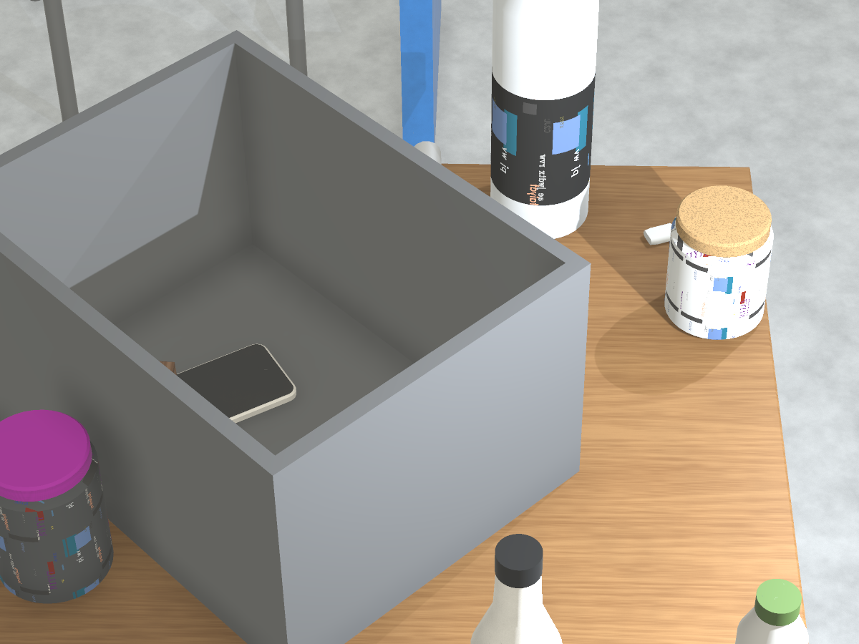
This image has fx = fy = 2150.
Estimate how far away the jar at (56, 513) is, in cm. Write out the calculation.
Physical size ~ 14.5 cm
Endpoints: (56, 411), (56, 602)
Size in the image = 602 - 411 = 191 px
Depth = focal length * physical size / size in the image = 2150 * 14.5 / 191 = 163.2 cm
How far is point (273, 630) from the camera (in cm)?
152.5
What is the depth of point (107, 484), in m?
1.63
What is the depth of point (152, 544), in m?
1.62
